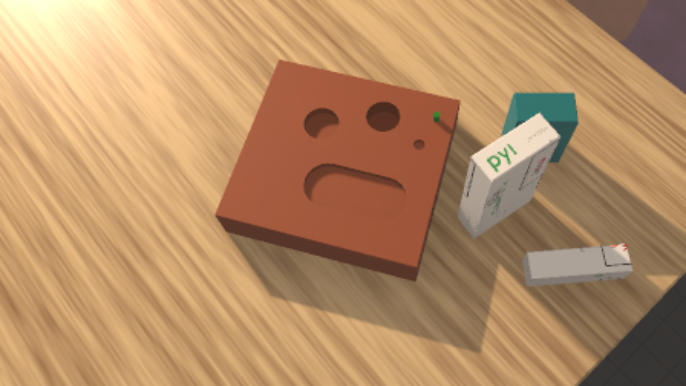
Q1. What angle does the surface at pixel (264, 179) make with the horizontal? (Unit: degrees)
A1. 0

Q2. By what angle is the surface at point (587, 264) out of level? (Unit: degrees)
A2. 0

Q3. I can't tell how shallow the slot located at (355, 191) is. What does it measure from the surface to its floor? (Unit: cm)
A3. 0.5

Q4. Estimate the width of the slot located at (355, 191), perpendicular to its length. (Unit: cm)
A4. 3.6

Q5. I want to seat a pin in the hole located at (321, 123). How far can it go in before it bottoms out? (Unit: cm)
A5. 0.8

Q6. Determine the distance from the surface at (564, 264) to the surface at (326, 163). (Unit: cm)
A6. 19.3

